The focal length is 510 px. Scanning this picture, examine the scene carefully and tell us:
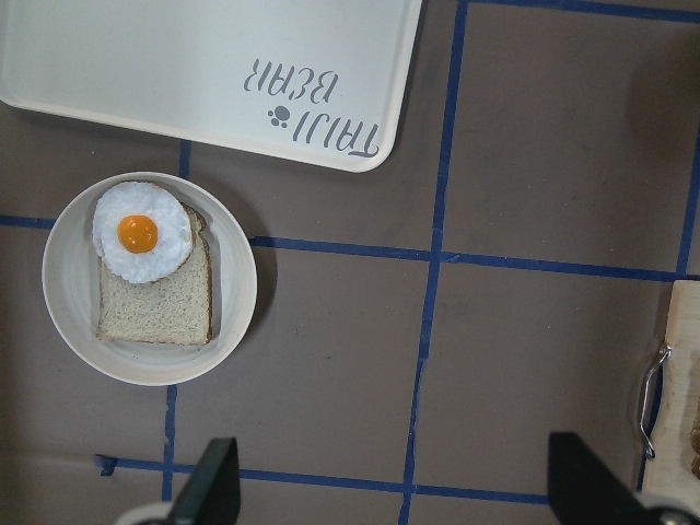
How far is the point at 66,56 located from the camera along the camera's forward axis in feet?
1.522

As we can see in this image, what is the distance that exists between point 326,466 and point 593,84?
1.461 ft

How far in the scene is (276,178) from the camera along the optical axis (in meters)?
0.477

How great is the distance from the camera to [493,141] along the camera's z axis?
0.471 m

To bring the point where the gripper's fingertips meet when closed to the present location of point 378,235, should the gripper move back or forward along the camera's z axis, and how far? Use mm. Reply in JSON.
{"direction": "forward", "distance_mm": 323}

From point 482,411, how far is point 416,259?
16.6cm

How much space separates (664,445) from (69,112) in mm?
648

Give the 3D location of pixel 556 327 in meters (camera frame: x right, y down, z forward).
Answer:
(0.197, 0.063, 0.493)

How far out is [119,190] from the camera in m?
0.455

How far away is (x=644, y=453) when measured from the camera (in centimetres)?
50.6

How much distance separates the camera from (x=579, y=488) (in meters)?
0.125

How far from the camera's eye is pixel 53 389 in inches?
19.92

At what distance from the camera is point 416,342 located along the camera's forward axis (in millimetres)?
496

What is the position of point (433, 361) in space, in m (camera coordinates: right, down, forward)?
(0.080, 0.097, 0.498)

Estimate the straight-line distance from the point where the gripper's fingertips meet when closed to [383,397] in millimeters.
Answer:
352

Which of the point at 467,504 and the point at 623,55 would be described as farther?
the point at 467,504

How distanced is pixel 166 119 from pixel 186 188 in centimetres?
7.0

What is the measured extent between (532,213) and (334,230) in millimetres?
187

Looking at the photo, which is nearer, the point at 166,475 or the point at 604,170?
the point at 604,170

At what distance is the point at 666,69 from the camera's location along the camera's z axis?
1.513 ft

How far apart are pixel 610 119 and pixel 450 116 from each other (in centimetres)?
14.8

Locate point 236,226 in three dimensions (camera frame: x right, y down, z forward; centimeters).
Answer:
(-10.3, -3.2, 45.4)

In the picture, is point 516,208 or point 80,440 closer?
point 516,208

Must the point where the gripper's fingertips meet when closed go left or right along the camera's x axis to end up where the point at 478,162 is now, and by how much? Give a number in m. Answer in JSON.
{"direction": "right", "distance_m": 0.106}

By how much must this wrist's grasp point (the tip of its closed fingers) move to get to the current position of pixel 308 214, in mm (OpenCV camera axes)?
(-53, -103, 321)
